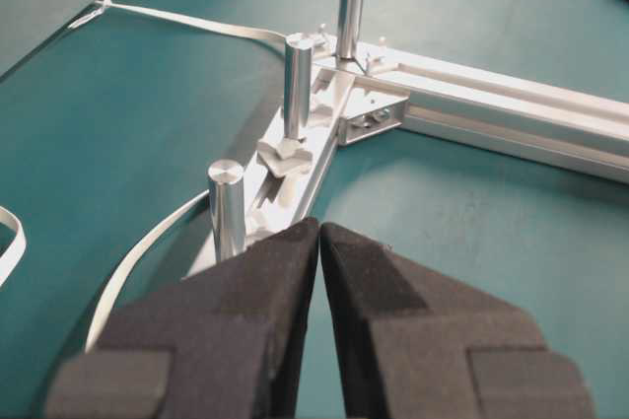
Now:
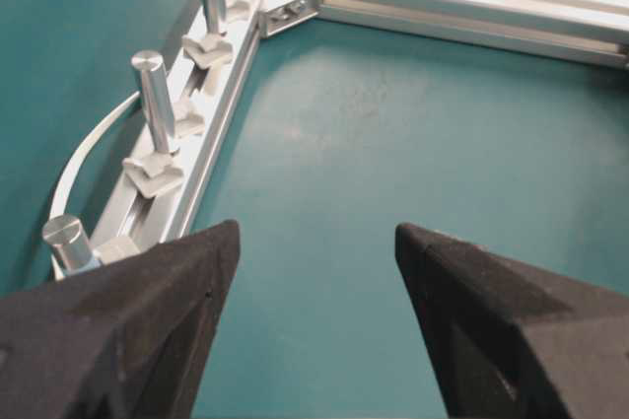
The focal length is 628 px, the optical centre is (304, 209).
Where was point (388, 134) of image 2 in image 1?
[479, 266]
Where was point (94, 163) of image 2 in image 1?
[144, 271]
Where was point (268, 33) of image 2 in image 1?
[347, 140]
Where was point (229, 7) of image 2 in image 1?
[311, 112]
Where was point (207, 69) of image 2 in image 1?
[282, 178]
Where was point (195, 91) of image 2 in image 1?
[266, 201]
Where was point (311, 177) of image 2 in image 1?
hidden
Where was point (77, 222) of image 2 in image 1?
hidden
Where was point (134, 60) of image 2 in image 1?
[211, 171]
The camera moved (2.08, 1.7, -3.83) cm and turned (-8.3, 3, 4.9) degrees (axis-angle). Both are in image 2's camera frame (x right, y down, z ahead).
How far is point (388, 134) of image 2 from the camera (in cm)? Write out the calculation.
Same point in image 1: (479, 266)
Lens distortion: small
Corrected for the turn = (479, 266) rotated by (8.3, -3, -4.9) degrees = (444, 161)
Parallax in x = 444 - 388 = 56 px
Pixels from centre = 444 - 304 = 140 px
Depth = (focal length · move right - pixels from centre · move ahead) / parallax = (628 · 2.08 - 140 · (-3.83)) / 56 = (1306.24 - (-536.2)) / 56 = 1842.44 / 56 = 32.9 cm
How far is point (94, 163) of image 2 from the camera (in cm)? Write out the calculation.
Same point in image 1: (144, 271)
Lens distortion: small
Corrected for the turn = (144, 271) rotated by (8.3, -3, -4.9) degrees = (112, 195)
Parallax in y = 195 - 163 = 32 px
Pixels from centre = 195 - 209 = -14 px
Depth = (focal length · move down - pixels from centre · move ahead) / parallax = (628 · 1.7 - (-14) · (-3.83)) / 32 = (1067.6 - 53.62) / 32 = 1013.98 / 32 = 31.7 cm
